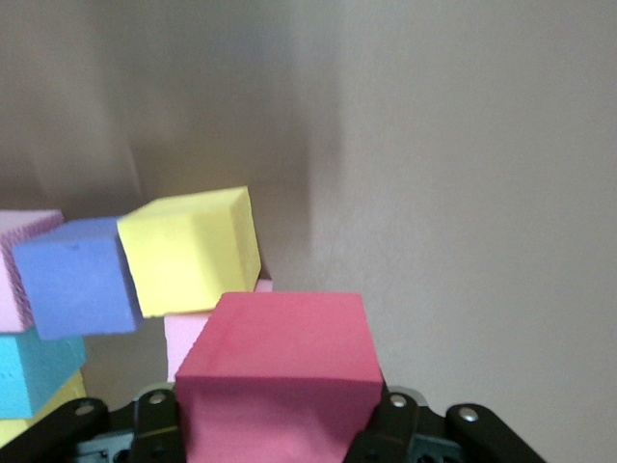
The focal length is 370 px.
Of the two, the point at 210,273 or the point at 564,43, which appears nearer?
the point at 210,273

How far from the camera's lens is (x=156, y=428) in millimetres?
95

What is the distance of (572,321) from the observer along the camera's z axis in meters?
0.291

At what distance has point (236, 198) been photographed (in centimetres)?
22.4

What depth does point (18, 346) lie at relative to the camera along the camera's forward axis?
224 millimetres

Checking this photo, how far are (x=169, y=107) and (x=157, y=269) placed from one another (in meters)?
0.106

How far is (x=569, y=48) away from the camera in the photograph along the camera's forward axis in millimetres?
233

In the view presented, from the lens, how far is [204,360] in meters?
0.120

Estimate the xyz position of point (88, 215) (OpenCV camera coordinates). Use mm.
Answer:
(-156, -14, 259)

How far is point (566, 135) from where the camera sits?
0.249 metres

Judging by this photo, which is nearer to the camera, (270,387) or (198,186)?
(270,387)

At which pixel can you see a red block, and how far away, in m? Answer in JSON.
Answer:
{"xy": [275, 371], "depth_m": 0.116}

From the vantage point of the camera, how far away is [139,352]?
0.293 metres

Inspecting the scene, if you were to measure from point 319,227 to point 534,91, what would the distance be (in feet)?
0.545

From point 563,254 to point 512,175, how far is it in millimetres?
75

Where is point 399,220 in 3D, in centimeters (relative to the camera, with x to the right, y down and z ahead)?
(6.2, -1.1, 26.4)

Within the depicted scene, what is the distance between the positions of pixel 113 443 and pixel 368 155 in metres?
0.207

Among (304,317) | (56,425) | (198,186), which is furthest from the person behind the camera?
(198,186)
